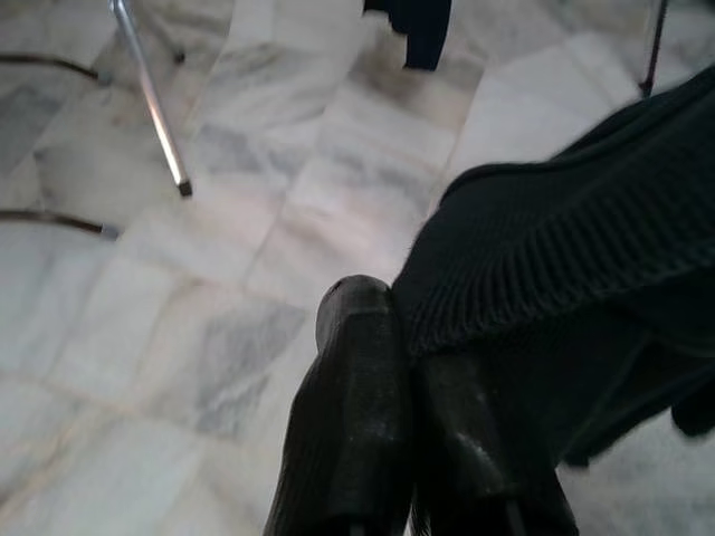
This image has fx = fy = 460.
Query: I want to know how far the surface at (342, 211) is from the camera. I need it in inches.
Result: about 34.9 inches
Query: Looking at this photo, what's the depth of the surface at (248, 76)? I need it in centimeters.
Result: about 107.9 centimeters
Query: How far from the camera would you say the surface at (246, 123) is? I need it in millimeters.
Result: about 1001 millimeters
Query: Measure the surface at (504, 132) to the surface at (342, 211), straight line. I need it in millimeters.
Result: about 403 millimeters
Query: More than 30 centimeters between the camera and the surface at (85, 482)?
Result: yes
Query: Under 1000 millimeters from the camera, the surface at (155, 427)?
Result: yes
